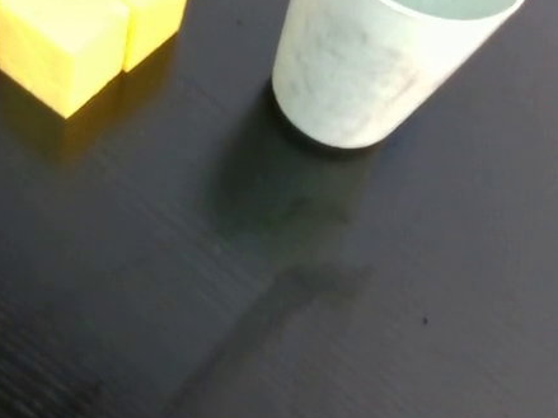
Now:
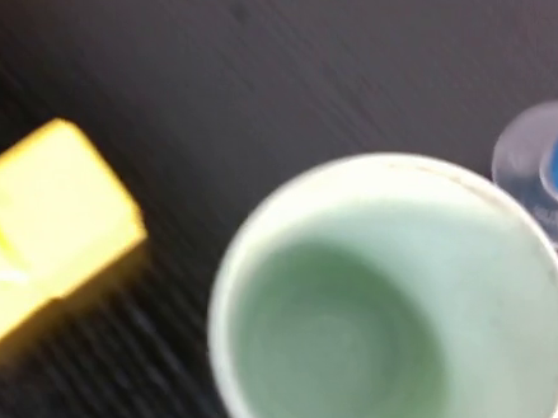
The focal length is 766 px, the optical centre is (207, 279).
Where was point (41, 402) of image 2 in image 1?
[131, 145]
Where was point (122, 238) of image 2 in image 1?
[176, 10]
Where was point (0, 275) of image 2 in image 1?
[110, 5]
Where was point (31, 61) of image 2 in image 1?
out of view
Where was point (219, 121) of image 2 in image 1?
out of view
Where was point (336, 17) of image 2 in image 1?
out of view
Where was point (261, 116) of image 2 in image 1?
out of view
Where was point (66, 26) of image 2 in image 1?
out of view
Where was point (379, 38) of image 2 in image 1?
out of view
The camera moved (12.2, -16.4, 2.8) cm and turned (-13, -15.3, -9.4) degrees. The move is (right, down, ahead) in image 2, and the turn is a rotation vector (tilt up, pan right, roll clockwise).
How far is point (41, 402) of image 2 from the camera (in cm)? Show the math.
Match in image 1: (131, 145)
Lens distortion: small
With the camera's turn undone = (131, 145) rotated by (13, 15.3, 9.4) degrees = (379, -43)
Parallax in y = -43 - 402 = -445 px
Pixels from centre = -43 - 279 = -322 px
Depth = (focal length × move down - pixels from centre × move ahead) / parallax = (766 × (-16.4) - (-322) × 2.8) / (-445) = (-12562.4 - (-901.6)) / (-445) = -11660.8 / (-445) = 26.2 cm
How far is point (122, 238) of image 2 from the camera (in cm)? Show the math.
Match in image 1: (176, 10)
Lens distortion: small
With the camera's turn undone = (176, 10) rotated by (13, 15.3, 9.4) degrees = (461, -204)
Parallax in y = -204 - 238 = -442 px
Pixels from centre = -204 - 279 = -483 px
Depth = (focal length × move down - pixels from centre × move ahead) / parallax = (766 × (-16.4) - (-483) × 2.8) / (-442) = (-12562.4 - (-1352.4)) / (-442) = -11210 / (-442) = 25.4 cm
